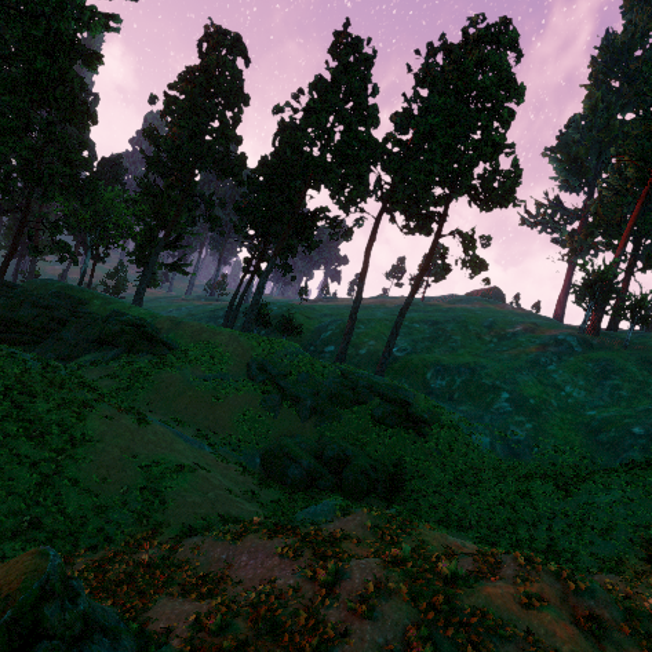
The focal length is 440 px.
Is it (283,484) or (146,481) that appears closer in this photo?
(146,481)

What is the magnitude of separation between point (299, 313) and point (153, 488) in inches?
1814

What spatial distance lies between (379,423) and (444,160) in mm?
22886

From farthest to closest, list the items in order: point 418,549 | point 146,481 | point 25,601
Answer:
point 146,481, point 418,549, point 25,601

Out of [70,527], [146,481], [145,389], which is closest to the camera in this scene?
[70,527]

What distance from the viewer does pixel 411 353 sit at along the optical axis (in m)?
50.4

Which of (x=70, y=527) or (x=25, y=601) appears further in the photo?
(x=70, y=527)

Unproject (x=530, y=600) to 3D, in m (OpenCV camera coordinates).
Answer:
(5.35, 7.18, 10.95)

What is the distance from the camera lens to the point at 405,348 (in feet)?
168

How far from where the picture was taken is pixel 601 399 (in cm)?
4003

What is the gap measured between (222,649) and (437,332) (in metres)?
50.1

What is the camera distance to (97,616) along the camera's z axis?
9.59m

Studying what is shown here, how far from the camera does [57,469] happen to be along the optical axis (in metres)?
19.9

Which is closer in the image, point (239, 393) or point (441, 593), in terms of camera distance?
point (441, 593)

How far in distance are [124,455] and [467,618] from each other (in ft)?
56.8

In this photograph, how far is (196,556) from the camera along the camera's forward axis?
614 inches

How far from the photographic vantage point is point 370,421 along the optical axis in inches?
1280

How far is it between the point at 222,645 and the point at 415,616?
178 inches

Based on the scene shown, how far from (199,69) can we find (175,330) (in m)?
27.6

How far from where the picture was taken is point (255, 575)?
13.7 m

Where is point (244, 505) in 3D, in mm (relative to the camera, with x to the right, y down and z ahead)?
(-3904, 8758, 21141)

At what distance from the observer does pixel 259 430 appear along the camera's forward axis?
102 ft

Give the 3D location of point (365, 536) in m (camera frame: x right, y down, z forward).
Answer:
(1.51, 7.82, 15.83)
